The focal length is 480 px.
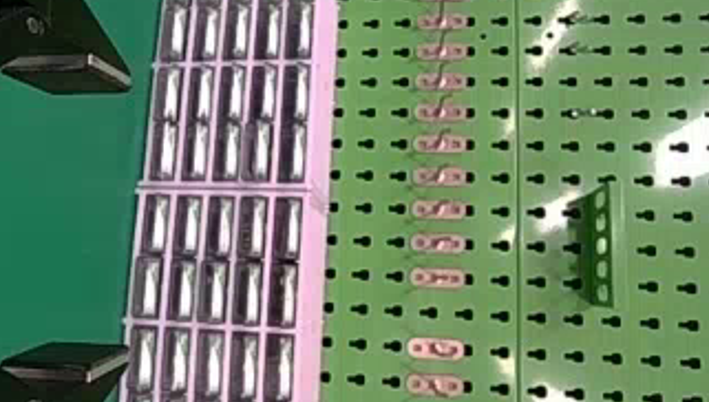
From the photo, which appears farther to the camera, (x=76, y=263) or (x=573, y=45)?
(x=573, y=45)

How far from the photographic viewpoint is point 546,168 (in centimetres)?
69.7

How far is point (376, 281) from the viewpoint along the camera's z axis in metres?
0.69

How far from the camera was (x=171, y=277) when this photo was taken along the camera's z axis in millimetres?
563

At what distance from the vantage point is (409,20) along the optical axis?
761mm

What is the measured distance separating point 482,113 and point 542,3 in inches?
7.81

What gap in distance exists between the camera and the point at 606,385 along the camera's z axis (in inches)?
25.03

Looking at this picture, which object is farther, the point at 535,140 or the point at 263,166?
the point at 535,140

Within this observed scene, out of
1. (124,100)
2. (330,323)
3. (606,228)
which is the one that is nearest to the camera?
(124,100)

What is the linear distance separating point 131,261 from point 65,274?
110 mm

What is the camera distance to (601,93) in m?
0.71

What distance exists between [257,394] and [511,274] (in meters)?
0.38

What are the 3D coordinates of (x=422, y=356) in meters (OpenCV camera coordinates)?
(0.096, 0.219, 0.665)

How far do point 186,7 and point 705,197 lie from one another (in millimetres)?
748

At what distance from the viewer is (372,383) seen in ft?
2.18

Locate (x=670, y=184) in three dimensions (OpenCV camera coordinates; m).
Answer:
(0.441, -0.023, 0.675)

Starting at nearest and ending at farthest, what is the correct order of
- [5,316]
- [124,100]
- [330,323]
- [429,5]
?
[5,316], [124,100], [330,323], [429,5]

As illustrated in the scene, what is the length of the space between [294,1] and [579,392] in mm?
649

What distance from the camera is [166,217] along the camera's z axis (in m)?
0.58

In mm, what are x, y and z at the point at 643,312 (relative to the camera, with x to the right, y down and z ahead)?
(392, 152, 649)

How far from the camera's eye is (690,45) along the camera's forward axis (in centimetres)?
71.0

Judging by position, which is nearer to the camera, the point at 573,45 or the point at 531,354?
the point at 531,354

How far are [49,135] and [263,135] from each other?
0.23 meters
